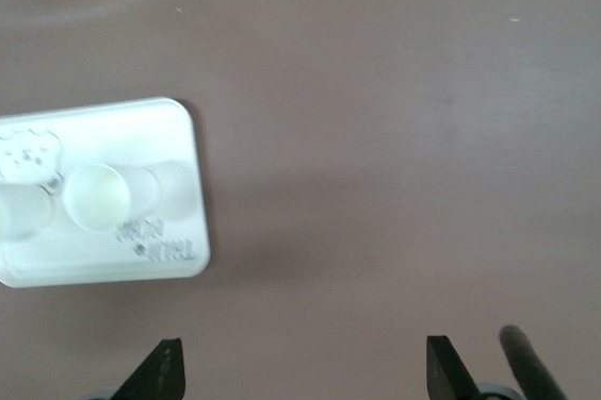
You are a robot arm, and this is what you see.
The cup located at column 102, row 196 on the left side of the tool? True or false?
True.
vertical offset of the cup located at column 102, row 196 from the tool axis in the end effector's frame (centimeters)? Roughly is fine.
2 cm up.
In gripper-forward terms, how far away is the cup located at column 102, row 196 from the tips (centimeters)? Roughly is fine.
30 cm.
